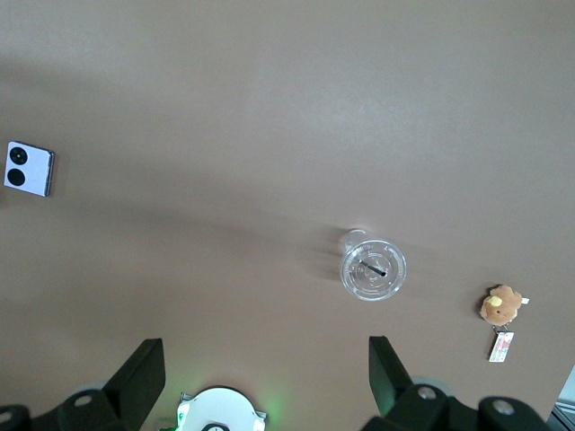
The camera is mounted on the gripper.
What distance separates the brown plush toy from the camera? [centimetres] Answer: About 65cm.
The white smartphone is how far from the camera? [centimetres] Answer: About 62cm.
